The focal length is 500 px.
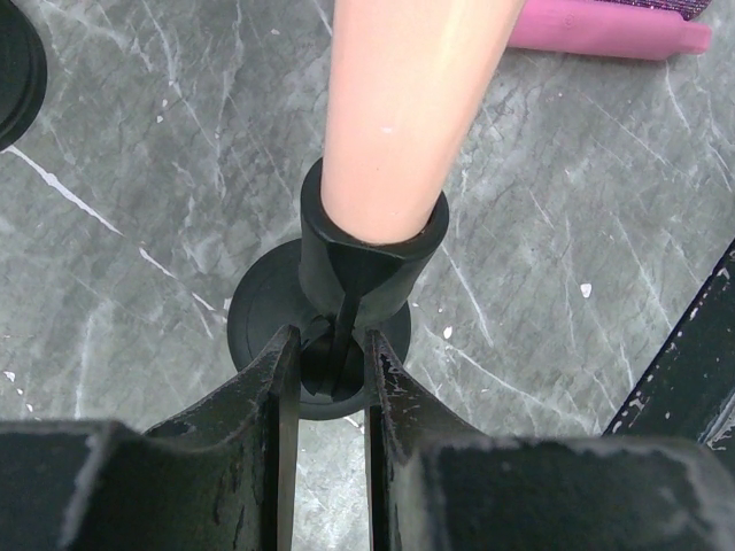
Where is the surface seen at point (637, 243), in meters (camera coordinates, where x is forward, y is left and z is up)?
(0.362, -0.196, 0.023)

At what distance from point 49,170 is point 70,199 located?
0.021 meters

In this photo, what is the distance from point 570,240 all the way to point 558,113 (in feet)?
0.301

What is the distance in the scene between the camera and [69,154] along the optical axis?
0.953 feet

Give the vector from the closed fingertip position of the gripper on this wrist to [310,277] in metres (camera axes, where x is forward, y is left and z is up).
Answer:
(0.004, 0.008, 0.018)

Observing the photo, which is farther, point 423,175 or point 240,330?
point 240,330

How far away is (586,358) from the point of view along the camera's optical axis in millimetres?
348

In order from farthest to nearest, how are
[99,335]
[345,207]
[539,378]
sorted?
[539,378]
[99,335]
[345,207]

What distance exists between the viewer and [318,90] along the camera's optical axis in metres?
0.323

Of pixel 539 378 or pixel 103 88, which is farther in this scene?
pixel 539 378

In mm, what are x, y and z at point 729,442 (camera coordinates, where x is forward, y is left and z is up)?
(362, -264, -122)

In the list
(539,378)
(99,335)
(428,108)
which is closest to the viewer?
(428,108)

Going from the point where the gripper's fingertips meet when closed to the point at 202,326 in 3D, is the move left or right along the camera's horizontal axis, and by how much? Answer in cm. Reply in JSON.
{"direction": "left", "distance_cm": 9.1}

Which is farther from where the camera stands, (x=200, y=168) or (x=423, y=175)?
(x=200, y=168)

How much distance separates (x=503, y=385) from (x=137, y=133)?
11.21 inches

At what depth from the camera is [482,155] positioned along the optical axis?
34.2 centimetres

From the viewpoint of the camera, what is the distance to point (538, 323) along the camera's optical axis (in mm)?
343

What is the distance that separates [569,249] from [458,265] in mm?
83

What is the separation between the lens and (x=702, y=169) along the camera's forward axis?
0.377 meters

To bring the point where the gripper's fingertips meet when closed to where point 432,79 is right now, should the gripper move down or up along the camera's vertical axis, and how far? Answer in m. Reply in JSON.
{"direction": "up", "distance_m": 0.057}

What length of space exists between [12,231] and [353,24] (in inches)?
10.93

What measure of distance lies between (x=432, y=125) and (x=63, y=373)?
275 millimetres

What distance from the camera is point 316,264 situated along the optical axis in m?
0.146

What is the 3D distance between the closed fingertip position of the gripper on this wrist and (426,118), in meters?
0.071

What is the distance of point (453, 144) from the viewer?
0.114 meters

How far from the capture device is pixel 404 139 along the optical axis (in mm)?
108

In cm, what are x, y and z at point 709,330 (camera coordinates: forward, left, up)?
(36.8, -25.2, -4.0)
